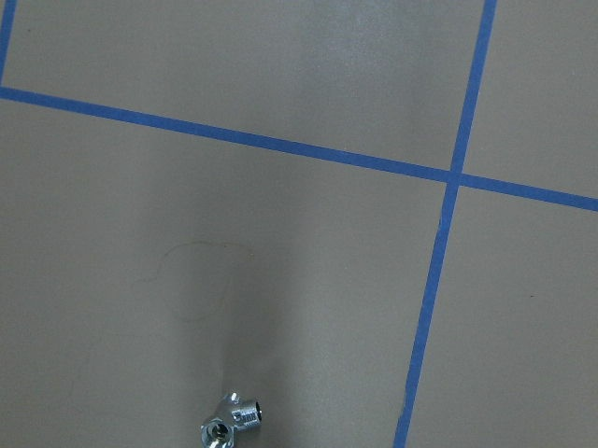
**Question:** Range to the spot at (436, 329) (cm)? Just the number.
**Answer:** 36.6

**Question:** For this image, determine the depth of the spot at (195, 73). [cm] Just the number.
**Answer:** 36.9

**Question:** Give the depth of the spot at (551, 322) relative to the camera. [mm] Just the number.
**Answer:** 363

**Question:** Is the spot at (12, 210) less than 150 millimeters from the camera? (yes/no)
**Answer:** No.

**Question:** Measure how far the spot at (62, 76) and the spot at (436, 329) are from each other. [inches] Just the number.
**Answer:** 15.3

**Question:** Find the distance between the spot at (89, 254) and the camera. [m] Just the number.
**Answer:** 0.372

